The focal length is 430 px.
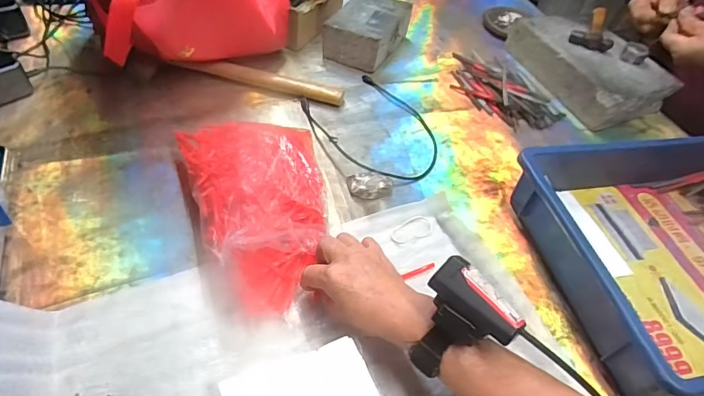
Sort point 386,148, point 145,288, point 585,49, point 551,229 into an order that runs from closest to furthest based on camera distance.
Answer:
point 145,288 < point 551,229 < point 386,148 < point 585,49

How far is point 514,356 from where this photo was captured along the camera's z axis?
326mm

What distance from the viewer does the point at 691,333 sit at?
47.6cm

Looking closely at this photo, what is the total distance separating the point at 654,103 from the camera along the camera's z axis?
75.5cm

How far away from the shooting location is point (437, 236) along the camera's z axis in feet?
1.703

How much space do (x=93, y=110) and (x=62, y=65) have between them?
13.3cm

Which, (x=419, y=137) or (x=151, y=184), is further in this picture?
(x=419, y=137)

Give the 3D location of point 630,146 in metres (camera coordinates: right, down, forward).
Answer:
(0.345, -0.063, 0.576)

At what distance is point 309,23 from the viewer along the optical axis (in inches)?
29.70

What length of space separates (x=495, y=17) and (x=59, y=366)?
0.933 metres

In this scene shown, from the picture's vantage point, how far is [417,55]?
31.66 inches

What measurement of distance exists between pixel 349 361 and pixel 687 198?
52.9cm

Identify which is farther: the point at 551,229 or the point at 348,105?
the point at 348,105

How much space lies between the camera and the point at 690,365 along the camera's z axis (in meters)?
0.454

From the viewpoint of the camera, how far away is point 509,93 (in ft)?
2.353

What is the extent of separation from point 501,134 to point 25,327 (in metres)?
0.629

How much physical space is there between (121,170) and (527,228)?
50.7cm

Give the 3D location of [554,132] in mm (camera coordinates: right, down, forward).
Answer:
(310, -100, 706)

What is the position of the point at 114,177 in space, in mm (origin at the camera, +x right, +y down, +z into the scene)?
(-293, -25, 517)

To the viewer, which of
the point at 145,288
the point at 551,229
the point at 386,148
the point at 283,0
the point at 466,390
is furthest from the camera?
the point at 283,0

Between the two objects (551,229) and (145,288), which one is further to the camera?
(551,229)

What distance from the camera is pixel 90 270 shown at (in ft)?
1.427

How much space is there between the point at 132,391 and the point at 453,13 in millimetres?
881
